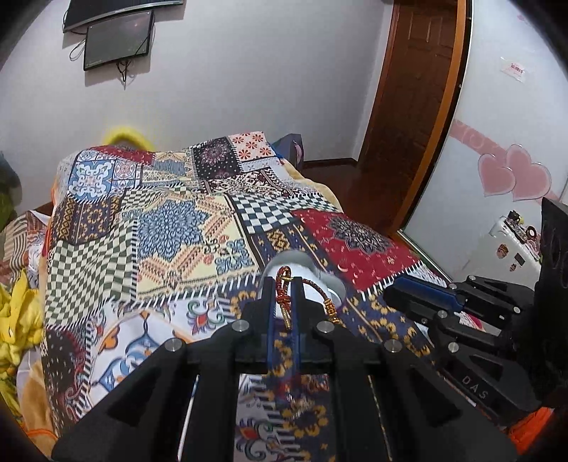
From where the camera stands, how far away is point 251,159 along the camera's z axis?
685mm

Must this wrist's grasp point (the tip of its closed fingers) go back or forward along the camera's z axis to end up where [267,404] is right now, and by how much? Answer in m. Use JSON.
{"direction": "forward", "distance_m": 0.024}

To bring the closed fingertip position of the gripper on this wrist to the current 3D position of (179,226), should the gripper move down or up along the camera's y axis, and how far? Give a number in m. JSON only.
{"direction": "up", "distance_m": 0.040}

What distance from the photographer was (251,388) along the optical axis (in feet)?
0.544

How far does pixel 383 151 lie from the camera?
1.802 metres

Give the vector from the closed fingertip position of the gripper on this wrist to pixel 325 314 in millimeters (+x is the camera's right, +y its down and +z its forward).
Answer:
(18, 2, -43)

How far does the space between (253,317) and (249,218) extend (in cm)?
27.7

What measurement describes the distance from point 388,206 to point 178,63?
1912 mm

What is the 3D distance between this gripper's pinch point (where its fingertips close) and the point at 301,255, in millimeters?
139

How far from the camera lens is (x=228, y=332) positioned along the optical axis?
74mm

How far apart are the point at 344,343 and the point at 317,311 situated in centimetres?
2.3

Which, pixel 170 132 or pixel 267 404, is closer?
pixel 267 404

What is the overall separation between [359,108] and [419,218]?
1.283 metres

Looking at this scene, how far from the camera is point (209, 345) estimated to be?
2.60 inches

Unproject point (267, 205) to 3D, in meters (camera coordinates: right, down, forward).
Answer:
(-0.031, -0.044, 0.395)

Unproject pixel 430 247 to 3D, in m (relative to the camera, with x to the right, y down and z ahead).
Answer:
(0.843, 0.105, 1.054)

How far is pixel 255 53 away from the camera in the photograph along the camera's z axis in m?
1.045

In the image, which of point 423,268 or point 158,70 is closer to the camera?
point 423,268

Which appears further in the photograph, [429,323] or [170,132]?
[170,132]

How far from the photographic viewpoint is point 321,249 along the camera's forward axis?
31.6 centimetres

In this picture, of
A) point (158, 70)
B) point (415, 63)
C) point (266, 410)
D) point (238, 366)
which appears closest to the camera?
point (238, 366)

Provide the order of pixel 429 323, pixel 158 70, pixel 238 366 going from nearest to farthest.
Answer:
pixel 238 366, pixel 429 323, pixel 158 70

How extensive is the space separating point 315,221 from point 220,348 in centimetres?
31.8

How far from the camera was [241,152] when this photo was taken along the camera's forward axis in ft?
2.250

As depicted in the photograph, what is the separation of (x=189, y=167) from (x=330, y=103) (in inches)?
57.66

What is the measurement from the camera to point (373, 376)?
0.202 ft

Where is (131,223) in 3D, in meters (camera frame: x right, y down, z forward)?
(-0.263, -0.011, 0.306)
